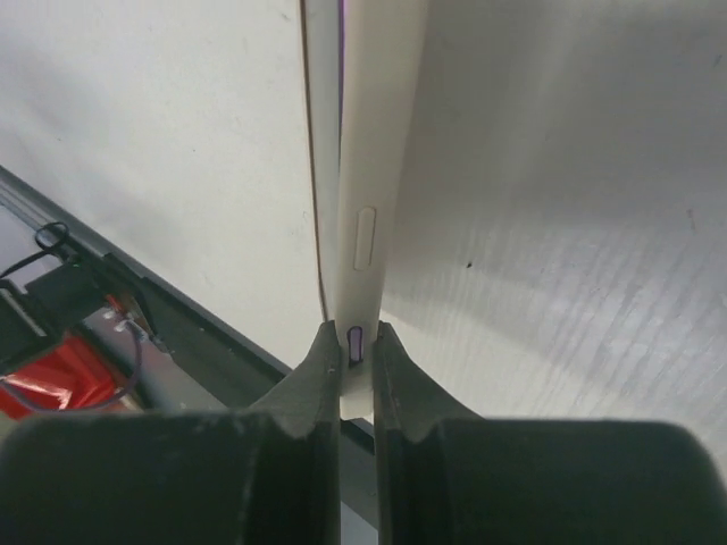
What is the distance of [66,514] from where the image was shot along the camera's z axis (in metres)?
0.03

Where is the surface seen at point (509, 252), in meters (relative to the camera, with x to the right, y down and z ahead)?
(0.045, -0.008, 0.139)

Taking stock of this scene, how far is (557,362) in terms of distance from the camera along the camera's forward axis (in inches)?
5.98

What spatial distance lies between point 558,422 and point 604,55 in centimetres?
9.2

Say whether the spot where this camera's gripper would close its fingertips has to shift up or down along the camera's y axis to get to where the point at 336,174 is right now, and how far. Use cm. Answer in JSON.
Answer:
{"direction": "up", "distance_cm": 5.7}

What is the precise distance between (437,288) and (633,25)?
0.10 m

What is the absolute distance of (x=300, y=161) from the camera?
17.8cm

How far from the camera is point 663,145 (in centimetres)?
9.7

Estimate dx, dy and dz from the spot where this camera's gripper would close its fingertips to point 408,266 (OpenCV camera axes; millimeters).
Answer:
(18, -22, 22)

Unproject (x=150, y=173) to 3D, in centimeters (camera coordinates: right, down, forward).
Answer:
(-13.3, -6.6, 27.4)

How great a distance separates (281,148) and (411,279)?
7.5cm

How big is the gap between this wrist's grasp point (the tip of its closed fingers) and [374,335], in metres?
0.03

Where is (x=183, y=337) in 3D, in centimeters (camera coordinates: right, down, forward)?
(-17.8, 5.8, 43.3)

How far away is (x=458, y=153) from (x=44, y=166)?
0.44m

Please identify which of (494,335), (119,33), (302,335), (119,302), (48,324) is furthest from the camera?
(119,302)

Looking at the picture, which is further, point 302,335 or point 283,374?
point 283,374

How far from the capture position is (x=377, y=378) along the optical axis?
103mm

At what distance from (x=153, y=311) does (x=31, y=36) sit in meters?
0.26

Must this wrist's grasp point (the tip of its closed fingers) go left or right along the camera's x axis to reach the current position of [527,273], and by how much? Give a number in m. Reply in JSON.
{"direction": "right", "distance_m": 0.052}

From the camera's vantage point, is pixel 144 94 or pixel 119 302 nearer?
pixel 144 94

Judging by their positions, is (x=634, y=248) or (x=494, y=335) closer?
(x=634, y=248)

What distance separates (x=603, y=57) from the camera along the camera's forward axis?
9.5 cm

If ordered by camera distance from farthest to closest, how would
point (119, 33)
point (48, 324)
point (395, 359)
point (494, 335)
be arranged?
point (48, 324)
point (119, 33)
point (494, 335)
point (395, 359)

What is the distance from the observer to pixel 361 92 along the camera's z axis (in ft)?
0.24

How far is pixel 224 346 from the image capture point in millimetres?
373

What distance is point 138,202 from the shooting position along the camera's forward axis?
1.031ft

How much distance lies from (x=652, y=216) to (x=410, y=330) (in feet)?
0.36
